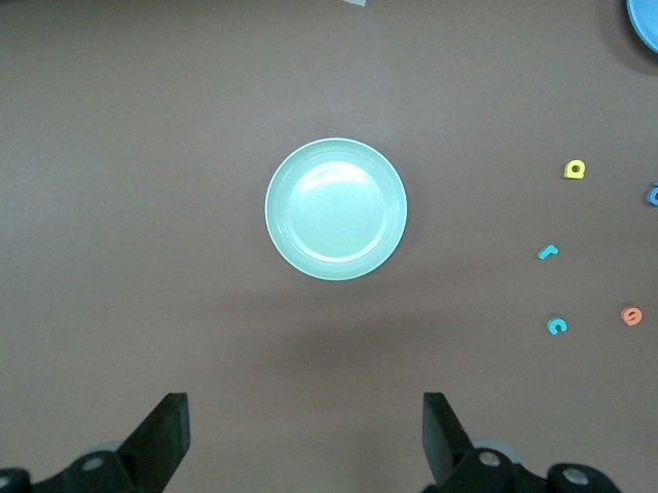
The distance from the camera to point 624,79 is 54.1 centimeters.
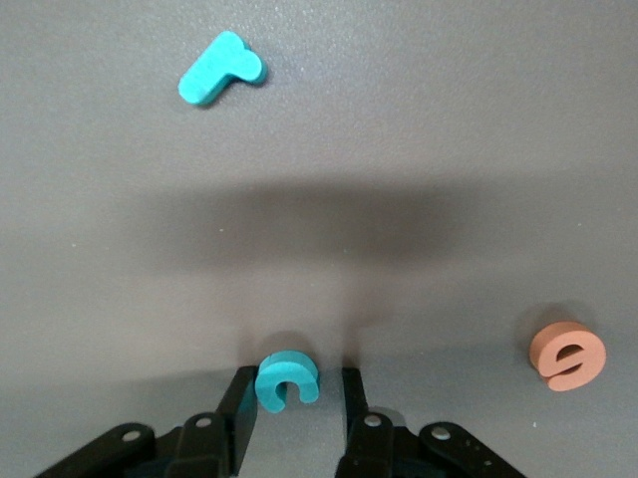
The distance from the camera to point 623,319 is 14.7 centimeters.
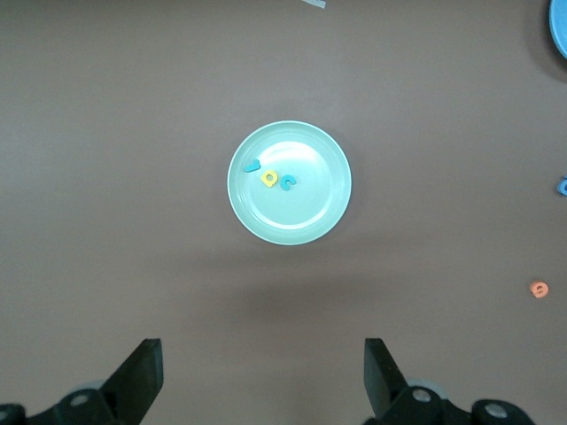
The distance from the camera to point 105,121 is 56.4 centimeters.
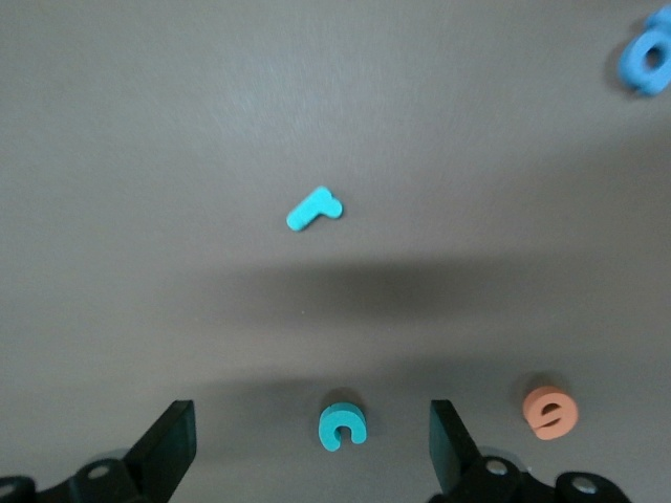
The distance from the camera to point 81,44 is 18.4 centimeters.
